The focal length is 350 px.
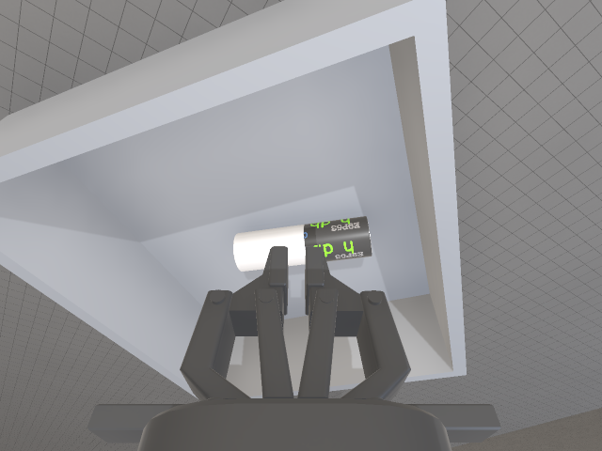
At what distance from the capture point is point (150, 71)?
0.111 m

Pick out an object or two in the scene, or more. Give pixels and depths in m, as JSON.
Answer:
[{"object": "bin", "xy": [247, 172], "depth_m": 0.165}, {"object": "battery", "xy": [296, 238], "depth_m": 0.174}]

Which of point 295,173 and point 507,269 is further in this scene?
point 507,269

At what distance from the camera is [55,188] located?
15.5cm

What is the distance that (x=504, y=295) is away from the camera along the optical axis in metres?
0.235

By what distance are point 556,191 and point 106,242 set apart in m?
0.228

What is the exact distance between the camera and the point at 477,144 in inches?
6.14

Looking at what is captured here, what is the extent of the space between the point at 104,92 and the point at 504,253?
21.6cm

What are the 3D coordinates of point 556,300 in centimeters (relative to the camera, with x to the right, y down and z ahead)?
(17.6, 5.1, 23.8)

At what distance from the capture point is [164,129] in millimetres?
150

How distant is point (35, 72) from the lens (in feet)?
0.449

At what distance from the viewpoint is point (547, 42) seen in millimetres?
127

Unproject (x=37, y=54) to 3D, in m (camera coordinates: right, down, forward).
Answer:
(-0.101, -0.065, 0.132)

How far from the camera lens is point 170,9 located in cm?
12.1

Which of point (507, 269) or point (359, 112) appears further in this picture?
point (507, 269)

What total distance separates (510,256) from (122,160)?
0.719 ft

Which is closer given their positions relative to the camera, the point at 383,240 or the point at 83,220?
the point at 83,220

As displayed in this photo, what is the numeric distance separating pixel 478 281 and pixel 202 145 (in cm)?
18.9
